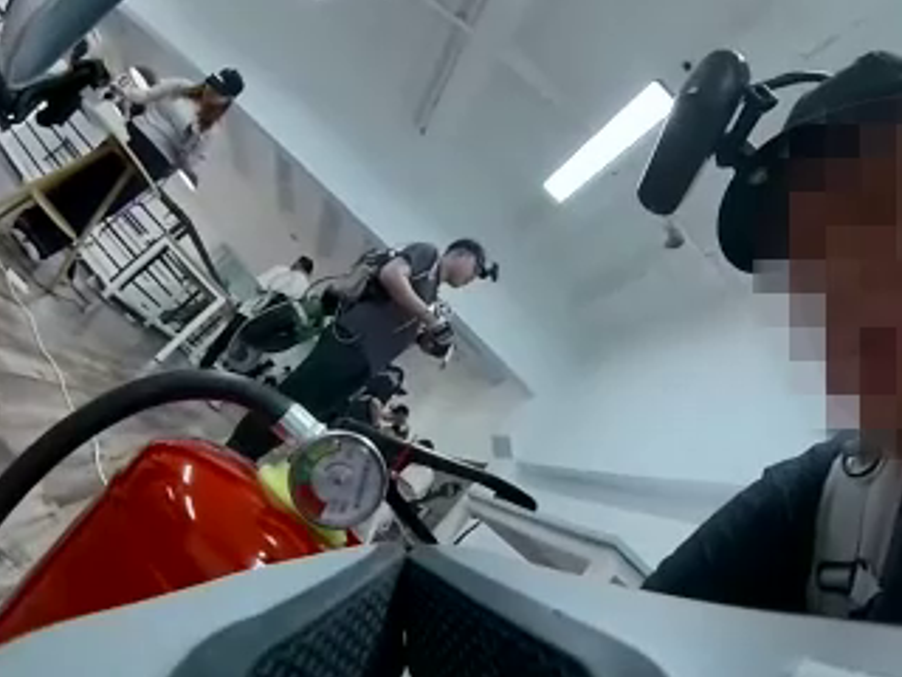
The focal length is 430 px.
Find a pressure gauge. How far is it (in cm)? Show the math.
Pixel: (339, 472)
Opposite edges: (291, 480), (387, 480)
Size in the image = 387 − 291 = 96 px
Physical size ≈ 3.6 cm
Depth = focal length × physical size ÷ size in the image = 430 × 3.6 ÷ 96 = 16.1 cm
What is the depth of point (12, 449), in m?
0.623
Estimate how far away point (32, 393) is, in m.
0.862
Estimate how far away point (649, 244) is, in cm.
298.4
